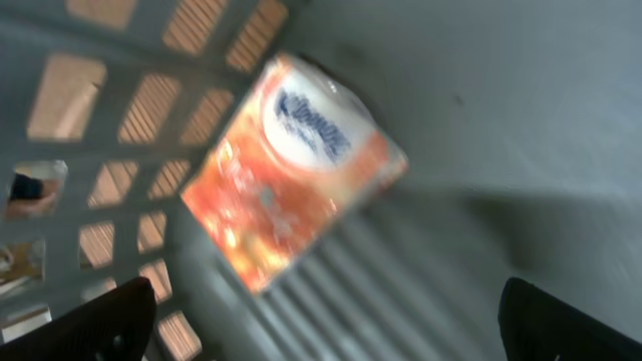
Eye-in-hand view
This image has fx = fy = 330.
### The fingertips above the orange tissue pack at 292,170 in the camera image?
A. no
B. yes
A.

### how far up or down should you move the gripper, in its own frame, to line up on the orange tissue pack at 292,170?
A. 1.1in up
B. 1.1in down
A.

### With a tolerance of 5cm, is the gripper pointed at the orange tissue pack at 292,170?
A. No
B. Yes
B.

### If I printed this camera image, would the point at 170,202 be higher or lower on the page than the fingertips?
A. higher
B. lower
A.

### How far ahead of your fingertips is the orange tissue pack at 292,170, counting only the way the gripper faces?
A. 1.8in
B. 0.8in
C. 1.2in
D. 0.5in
C.

